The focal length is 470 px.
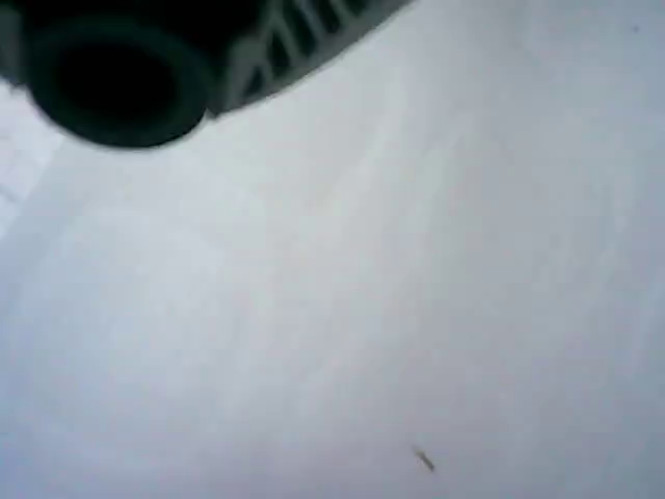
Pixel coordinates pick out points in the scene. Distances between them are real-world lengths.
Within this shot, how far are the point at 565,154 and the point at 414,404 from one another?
0.164 m

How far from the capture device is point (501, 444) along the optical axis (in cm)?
28.0

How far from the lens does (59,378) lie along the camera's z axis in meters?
0.270

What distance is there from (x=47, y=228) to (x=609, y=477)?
14.09 inches

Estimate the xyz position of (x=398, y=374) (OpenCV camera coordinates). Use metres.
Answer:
(0.032, 0.073, 0.273)

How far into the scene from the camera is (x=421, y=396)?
275 mm

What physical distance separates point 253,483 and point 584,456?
0.200 meters

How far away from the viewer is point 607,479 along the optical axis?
11.23 inches

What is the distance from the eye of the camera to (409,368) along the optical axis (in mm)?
272

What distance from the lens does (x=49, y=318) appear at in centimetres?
26.5

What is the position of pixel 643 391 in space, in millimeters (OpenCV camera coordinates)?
(177, 83, 277)

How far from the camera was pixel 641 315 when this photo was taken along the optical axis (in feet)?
0.883

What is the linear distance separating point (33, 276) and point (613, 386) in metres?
0.337

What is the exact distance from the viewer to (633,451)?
0.927ft

